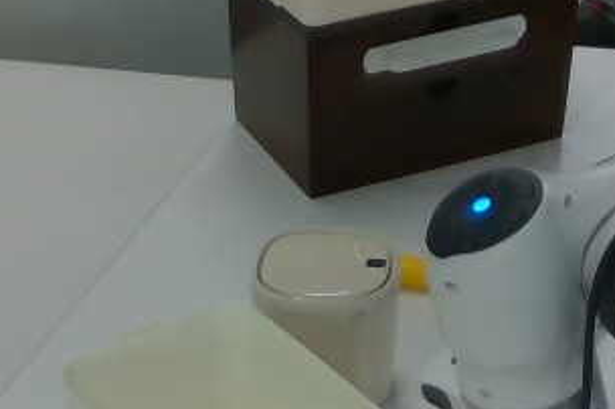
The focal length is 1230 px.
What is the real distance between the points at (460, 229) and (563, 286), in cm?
6.9
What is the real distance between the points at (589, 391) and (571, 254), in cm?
9.7
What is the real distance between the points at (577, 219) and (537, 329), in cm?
6.6
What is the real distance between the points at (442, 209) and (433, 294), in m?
0.050
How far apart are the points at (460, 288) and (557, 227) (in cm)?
6.3
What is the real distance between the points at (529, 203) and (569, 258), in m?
0.046
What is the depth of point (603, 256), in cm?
70.3
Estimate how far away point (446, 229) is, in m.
0.704
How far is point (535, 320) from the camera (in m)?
0.704
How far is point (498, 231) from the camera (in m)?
0.685
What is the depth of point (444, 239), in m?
0.702
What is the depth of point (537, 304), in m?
0.698
